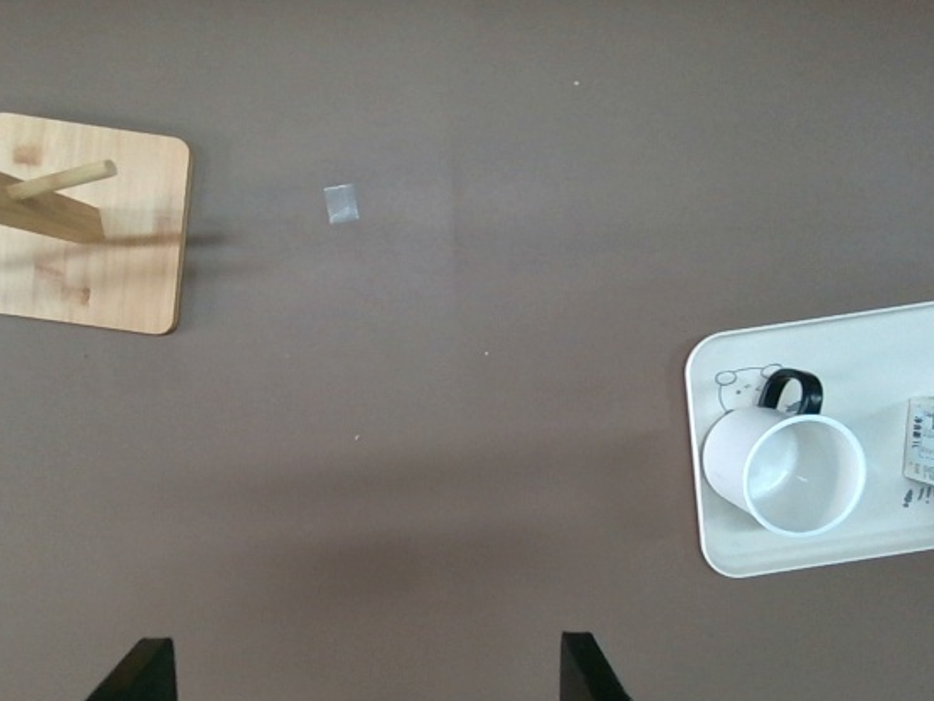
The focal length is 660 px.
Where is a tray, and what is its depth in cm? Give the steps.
Position in the image: (882, 358)
Opposite edges: (809, 321), (843, 561)
Apparent size = √((843 − 809)² + (561 − 321)²) = 242 px
Real size ≈ 22.1 cm
Depth = focal length × real size ÷ apparent size = 660 × 22.1 ÷ 242 = 60.3 cm
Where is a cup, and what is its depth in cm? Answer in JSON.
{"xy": [791, 470], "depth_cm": 57.9}
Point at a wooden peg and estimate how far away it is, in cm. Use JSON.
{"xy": [91, 172], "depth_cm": 38.3}
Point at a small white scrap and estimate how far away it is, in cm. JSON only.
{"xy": [343, 206], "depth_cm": 54.7}
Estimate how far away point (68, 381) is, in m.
0.559
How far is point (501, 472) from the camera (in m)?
0.575
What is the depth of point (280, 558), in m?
0.579
